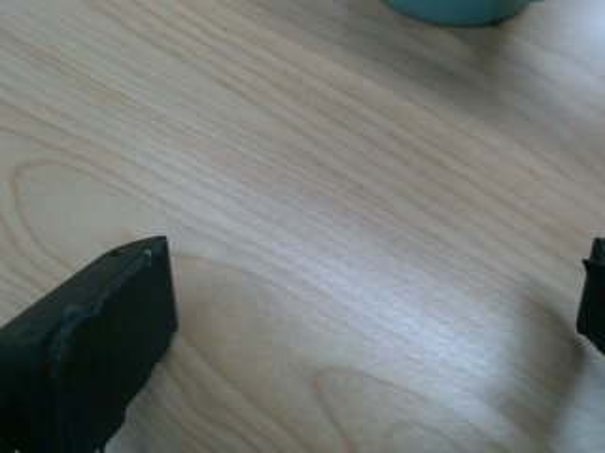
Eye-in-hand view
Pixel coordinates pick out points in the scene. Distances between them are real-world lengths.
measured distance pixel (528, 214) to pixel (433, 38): 7.1 cm.
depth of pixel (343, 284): 10.3 cm.
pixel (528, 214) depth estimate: 10.9 cm.
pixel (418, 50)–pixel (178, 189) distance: 9.1 cm.
